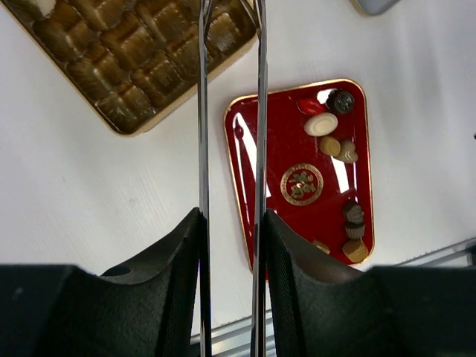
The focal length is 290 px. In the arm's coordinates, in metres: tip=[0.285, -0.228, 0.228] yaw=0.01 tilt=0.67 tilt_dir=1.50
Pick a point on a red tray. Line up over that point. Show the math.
Red tray: pixel (314, 219)
Going straight down, the gripper lands at: (222, 158)
Error right in the image ≈ 0.121 m
Error up in the image ≈ -0.082 m
Image right, in the arm's axes = (cos(yaw), sin(yaw)) = (cos(0.01), sin(0.01)) = (1.000, 0.010)
Image up, in the arm's axes = (-sin(yaw), cos(yaw)) = (-0.010, 1.000)
Move = error right × image right + error up × image up = 0.121 × (1.000, 0.010) + (-0.082) × (-0.010, 1.000) = (0.122, -0.081) m
New position = tip + move = (0.285, -0.228) + (0.122, -0.081) = (0.407, -0.309) m
Length of the move = √(0.122² + (-0.081)²) = 0.146 m
Lined up already (within 0.02 m)? 0.146 ≥ 0.02, so no
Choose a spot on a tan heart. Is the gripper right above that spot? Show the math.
Tan heart: pixel (347, 155)
Going straight down, the gripper lands at: (222, 158)
Error right in the image ≈ 0.152 m
Error up in the image ≈ 0.003 m
Image right, in the arm's axes = (cos(yaw), sin(yaw)) = (cos(0.01), sin(0.01)) = (1.000, 0.010)
Image up, in the arm's axes = (-sin(yaw), cos(yaw)) = (-0.010, 1.000)
Move = error right × image right + error up × image up = 0.152 × (1.000, 0.010) + 0.003 × (-0.010, 1.000) = (0.152, 0.005) m
New position = tip + move = (0.285, -0.228) + (0.152, 0.005) = (0.437, -0.223) m
Length of the move = √(0.152² + 0.005²) = 0.152 m
Lined up (within 0.02 m)? 0.152 ≥ 0.02, so no
